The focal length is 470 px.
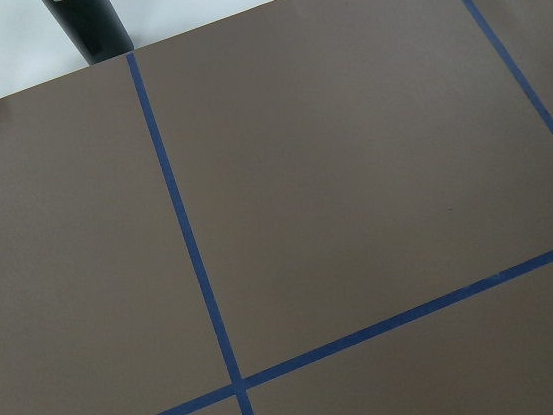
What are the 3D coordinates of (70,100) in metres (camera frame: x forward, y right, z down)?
(0.540, -0.240, -0.125)

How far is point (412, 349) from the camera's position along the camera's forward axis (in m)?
0.433

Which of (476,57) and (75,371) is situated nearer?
(75,371)

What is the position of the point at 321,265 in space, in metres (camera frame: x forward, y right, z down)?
(0.463, 0.045, 0.058)

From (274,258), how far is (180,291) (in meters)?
0.099

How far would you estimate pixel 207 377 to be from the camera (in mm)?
436

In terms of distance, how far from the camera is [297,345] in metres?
0.440

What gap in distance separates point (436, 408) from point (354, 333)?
0.311 feet

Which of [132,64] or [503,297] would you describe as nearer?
[503,297]

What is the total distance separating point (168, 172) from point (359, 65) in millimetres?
248

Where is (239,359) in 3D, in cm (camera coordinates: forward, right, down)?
(44.0, -3.5, 14.3)

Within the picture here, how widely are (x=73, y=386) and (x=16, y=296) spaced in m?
0.111

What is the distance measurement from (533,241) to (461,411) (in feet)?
0.583

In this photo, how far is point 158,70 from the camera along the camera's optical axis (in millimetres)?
546

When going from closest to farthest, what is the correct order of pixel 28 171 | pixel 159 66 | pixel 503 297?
pixel 503 297 → pixel 28 171 → pixel 159 66

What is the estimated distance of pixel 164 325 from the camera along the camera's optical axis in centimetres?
45.4

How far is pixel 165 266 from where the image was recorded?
0.472 metres

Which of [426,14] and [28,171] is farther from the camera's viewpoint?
[426,14]

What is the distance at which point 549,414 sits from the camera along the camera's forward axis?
1.343 ft

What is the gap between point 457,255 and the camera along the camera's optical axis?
1.502ft

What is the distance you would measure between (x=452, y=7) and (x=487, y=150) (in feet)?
0.620

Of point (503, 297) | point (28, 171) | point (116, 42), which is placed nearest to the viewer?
point (503, 297)

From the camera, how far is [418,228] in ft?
1.536
